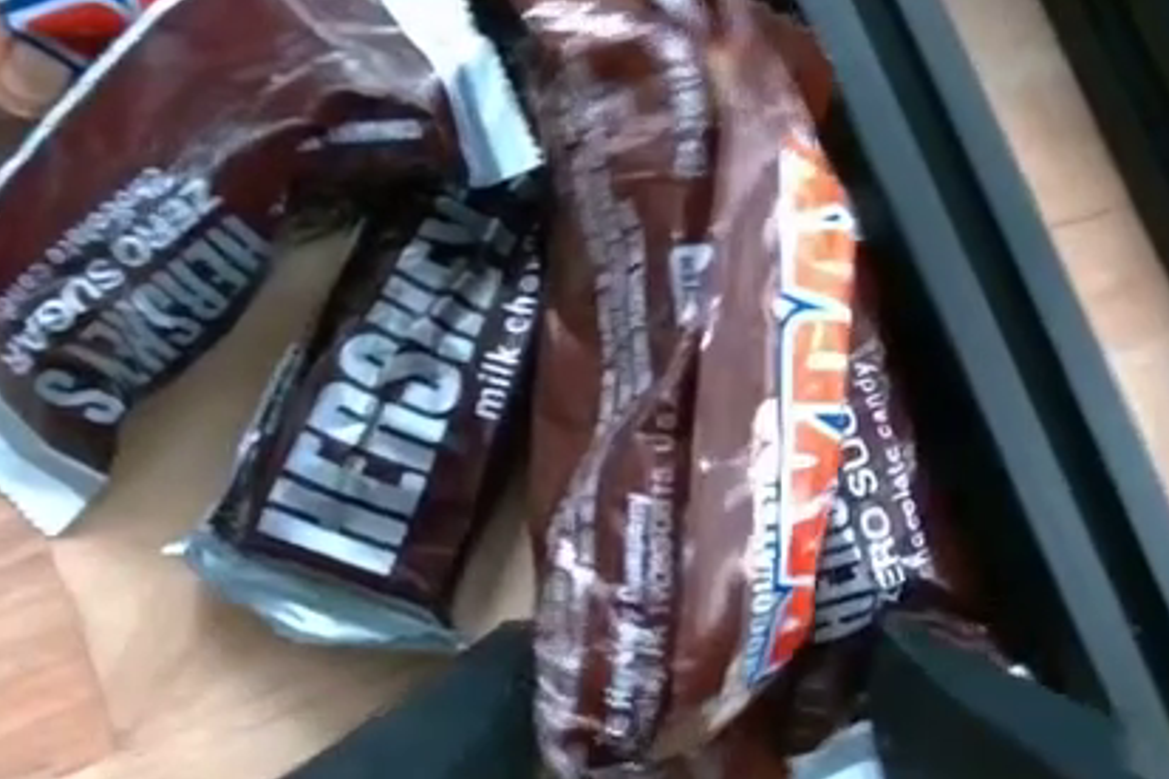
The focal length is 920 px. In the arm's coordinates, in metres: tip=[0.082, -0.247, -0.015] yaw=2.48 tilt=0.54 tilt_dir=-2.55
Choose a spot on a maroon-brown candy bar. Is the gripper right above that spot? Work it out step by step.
Maroon-brown candy bar: pixel (380, 443)
Spot straight below the gripper: (719, 656)
Gap right in the image ≈ -0.039 m
Gap up in the image ≈ 0.022 m
Image right, in the arm's axes = (cos(yaw), sin(yaw)) = (cos(2.48), sin(2.48)) = (-0.789, 0.614)
Image up, in the arm's axes = (-sin(yaw), cos(yaw)) = (-0.614, -0.789)
Move = gap right * image right + gap up * image up = -0.039 * (-0.789, 0.614) + 0.022 * (-0.614, -0.789) = (0.017, -0.041) m
New position = tip + move = (0.082, -0.247) + (0.017, -0.041) = (0.099, -0.288) m
Distance to move = sqrt(0.017^2 + (-0.041)^2) = 0.044 m
Lined up (within 0.02 m)? 0.044 >= 0.02, so no
